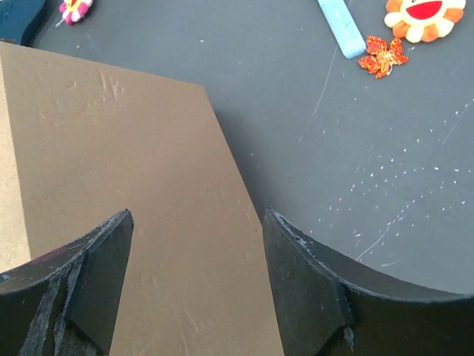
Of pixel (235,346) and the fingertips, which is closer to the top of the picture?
The fingertips
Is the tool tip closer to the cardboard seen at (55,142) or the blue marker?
The cardboard
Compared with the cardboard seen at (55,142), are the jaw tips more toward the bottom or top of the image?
Bottom
